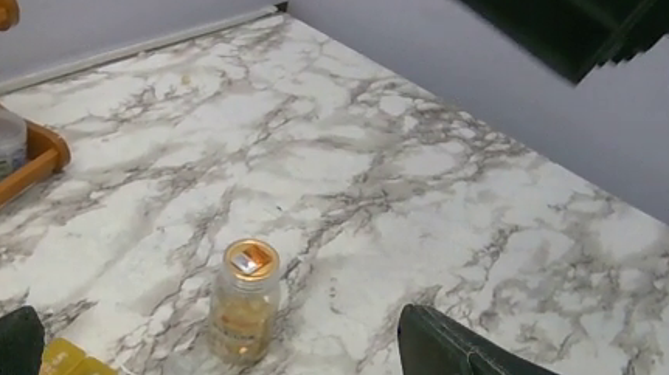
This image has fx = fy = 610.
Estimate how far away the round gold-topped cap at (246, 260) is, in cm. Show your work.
Real size ≈ 3.8 cm
Endpoints: (224, 260), (278, 260)
Size in the image = 278 − 224 = 54 px
Distance from the camera = focal length × real size / size in the image = 610 × 3.8 / 54 = 42.9 cm
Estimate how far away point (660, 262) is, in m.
0.620
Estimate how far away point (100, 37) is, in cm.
79.3
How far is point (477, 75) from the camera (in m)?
0.806
